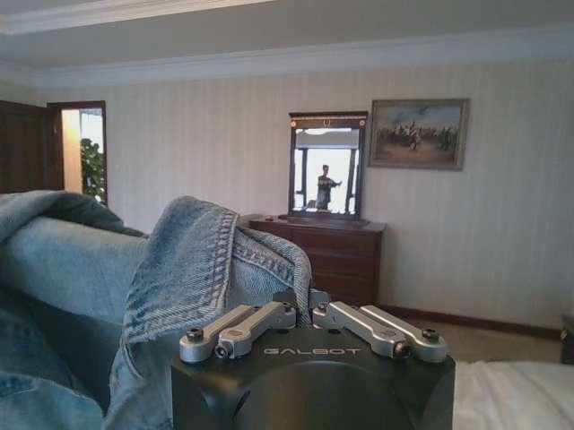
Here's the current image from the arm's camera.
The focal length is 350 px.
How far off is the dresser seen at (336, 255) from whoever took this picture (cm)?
It's 295.8 cm away.
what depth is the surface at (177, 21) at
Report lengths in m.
The camera is 2.818 m from the surface at (177, 21).
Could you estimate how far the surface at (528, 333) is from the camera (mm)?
The depth is 2929 mm.
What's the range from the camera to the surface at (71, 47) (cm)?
It's about 348.7 cm away.
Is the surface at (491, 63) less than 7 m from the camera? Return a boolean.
true
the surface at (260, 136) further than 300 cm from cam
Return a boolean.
true
